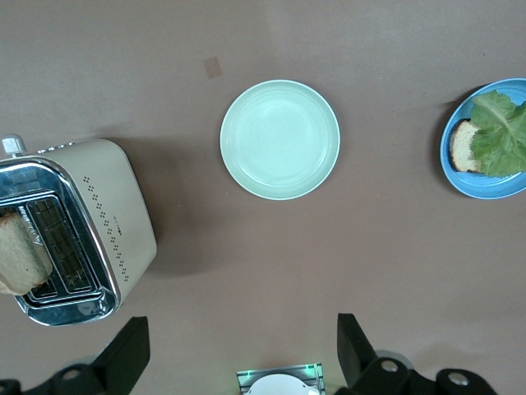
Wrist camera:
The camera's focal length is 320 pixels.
Using the camera's axis convention (x forward, y right, z down), give the vector in centimeters that goes from the gripper's fingertips to the toaster.
24.1, -23.3, -7.3
